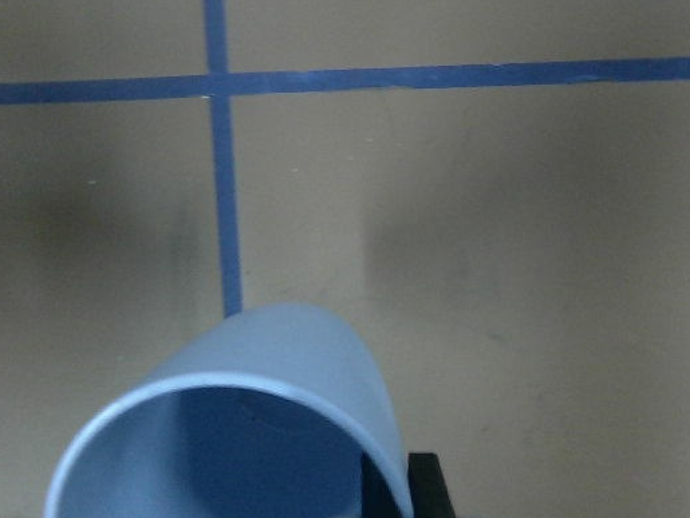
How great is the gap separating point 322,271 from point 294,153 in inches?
2.30

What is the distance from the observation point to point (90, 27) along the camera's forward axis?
29.7 cm

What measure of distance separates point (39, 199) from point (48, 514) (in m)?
0.205

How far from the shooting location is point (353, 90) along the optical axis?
0.957ft

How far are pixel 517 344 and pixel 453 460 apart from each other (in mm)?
69

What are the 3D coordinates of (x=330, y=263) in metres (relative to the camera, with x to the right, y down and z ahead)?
(-0.007, 0.002, 0.305)

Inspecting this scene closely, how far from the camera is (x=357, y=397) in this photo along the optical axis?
0.162 meters

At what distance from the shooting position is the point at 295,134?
29.7cm

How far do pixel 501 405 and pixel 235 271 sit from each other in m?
0.149

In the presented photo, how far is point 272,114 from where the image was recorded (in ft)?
0.973

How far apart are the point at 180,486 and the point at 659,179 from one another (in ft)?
0.797

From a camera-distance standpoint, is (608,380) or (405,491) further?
(608,380)

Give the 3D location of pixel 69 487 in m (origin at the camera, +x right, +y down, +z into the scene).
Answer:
(-0.067, 0.056, 0.152)

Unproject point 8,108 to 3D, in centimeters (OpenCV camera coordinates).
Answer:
(-16.4, -7.3, 30.6)

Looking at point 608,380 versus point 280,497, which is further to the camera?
point 608,380

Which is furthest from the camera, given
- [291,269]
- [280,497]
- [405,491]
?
[291,269]

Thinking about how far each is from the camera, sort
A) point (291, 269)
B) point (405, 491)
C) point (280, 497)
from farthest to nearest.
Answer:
point (291, 269)
point (280, 497)
point (405, 491)

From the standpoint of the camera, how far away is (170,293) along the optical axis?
31.4cm

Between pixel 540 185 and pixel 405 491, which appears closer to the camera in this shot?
pixel 405 491

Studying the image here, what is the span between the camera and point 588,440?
12.14 inches

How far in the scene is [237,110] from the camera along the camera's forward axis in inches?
11.71

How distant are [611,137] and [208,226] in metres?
0.195

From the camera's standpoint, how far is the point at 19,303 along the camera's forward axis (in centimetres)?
32.2
